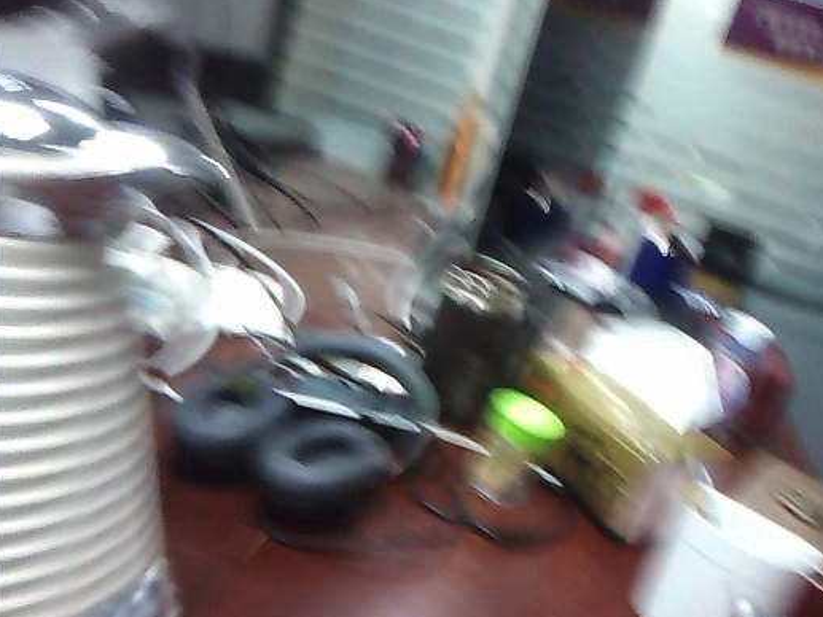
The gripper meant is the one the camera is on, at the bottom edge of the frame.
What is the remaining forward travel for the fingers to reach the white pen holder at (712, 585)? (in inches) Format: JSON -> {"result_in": 10.8}
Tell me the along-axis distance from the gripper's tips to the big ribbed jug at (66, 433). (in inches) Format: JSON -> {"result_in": 5.6}
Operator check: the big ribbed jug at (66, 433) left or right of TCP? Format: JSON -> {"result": "left"}
